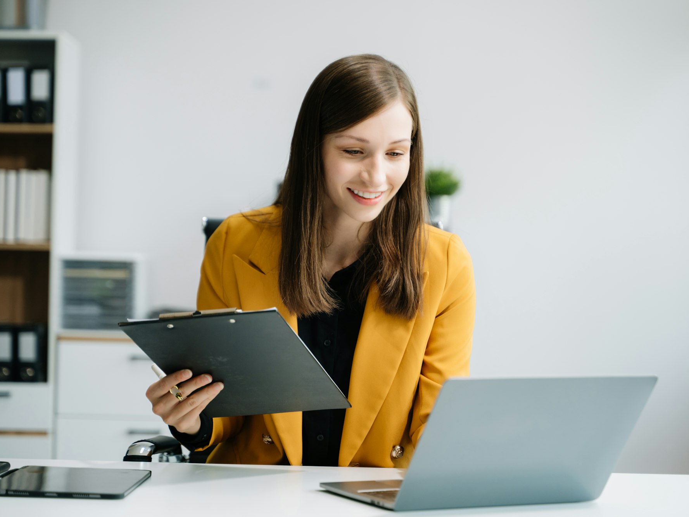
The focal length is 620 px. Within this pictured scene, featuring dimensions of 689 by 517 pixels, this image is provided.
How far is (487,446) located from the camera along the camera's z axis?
75cm

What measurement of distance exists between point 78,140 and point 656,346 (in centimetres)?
286

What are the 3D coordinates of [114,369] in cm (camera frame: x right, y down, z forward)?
(-94, 45, 253)

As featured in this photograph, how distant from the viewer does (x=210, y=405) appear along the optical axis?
3.44 ft

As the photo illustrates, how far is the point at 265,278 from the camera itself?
128cm

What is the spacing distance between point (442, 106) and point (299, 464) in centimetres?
214

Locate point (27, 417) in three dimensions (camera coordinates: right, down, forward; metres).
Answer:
(-1.30, 0.65, 2.54)

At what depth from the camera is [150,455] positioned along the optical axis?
3.76 feet

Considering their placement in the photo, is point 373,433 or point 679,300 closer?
point 373,433

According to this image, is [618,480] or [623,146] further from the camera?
[623,146]

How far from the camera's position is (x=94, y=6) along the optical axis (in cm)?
293

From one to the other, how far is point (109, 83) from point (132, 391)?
57.0 inches

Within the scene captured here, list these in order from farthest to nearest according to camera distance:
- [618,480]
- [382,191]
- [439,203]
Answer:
[439,203] > [382,191] > [618,480]

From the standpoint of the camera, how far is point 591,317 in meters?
2.91

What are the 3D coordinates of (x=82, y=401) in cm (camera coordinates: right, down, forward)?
(-107, 58, 253)

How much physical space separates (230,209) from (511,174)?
1.33m

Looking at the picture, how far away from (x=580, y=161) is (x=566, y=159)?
0.06 metres

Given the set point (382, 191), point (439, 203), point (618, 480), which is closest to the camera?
point (618, 480)

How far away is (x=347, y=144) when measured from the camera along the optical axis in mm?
1183

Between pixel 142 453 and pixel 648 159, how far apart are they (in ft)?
8.59

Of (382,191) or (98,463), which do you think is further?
(382,191)

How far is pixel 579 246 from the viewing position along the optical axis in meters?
2.91

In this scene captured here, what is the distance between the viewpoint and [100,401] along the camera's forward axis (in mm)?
2528
